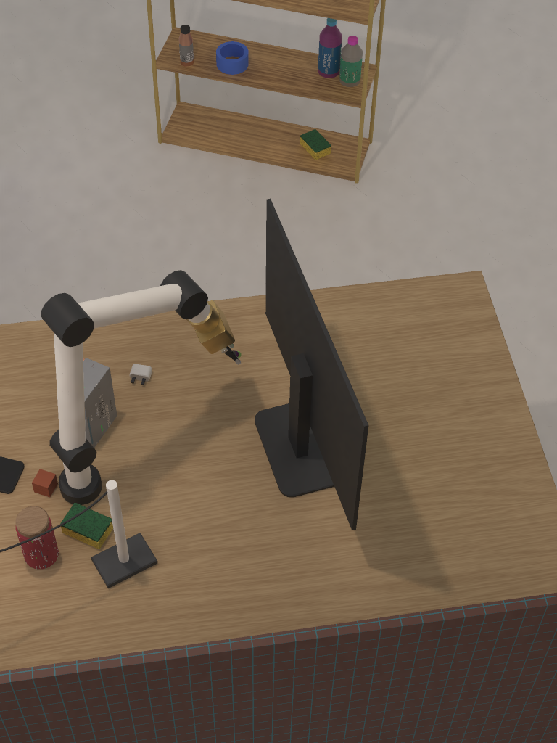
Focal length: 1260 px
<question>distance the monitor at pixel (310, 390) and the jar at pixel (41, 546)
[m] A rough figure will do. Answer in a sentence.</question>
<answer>Taking depth into account, the monitor at pixel (310, 390) and the jar at pixel (41, 546) are 0.6 m apart.</answer>
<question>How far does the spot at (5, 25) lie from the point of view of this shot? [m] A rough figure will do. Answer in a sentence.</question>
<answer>Looking through the camera, the spot at (5, 25) is about 4.6 m away.</answer>
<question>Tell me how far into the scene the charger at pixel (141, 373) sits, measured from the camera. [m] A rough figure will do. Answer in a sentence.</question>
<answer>The z-distance from the camera to the charger at pixel (141, 373) is 2.7 m.</answer>
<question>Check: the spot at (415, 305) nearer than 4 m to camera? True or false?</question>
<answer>True.</answer>
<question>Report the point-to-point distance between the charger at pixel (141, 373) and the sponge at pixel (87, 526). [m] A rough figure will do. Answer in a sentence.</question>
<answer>The estimated distance from the sponge at pixel (87, 526) to the charger at pixel (141, 373) is 0.4 m.</answer>
